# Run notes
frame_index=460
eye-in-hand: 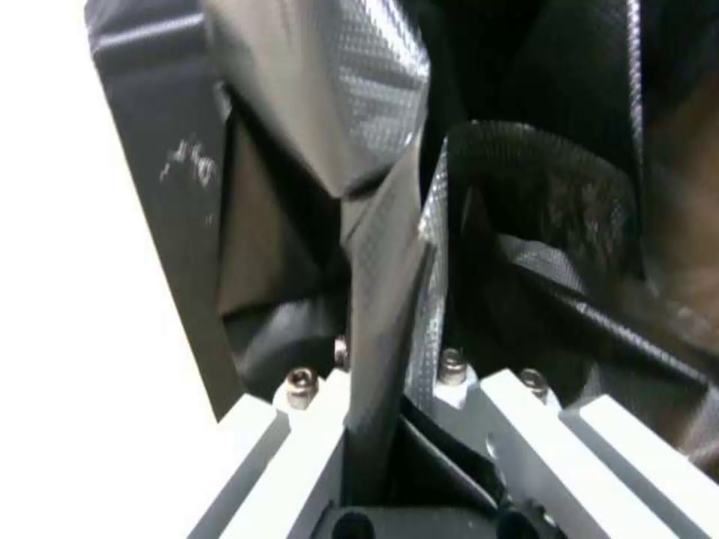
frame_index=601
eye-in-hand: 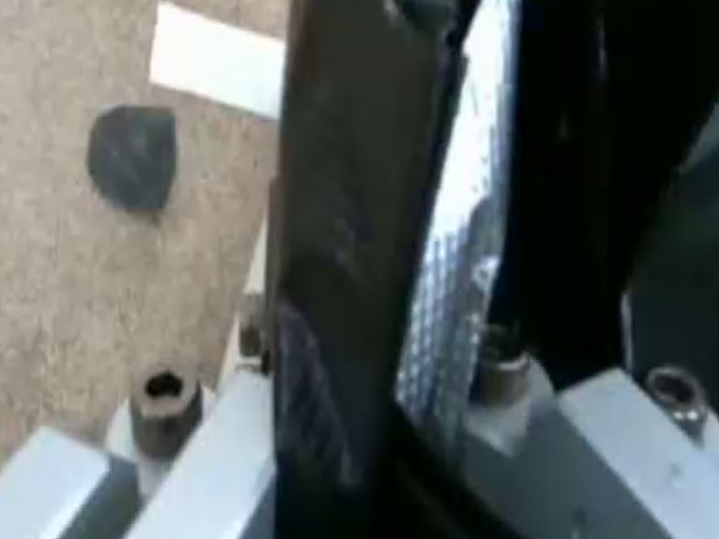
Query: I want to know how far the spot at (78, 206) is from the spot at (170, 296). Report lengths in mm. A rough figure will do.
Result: 62 mm
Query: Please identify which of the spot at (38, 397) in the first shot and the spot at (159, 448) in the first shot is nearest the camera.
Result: I'd say the spot at (38, 397) in the first shot.
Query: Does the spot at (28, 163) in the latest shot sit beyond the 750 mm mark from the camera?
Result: no
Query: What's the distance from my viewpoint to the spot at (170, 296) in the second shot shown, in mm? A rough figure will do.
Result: The depth is 425 mm.
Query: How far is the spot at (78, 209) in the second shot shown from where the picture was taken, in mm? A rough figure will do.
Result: Somewhere near 421 mm.
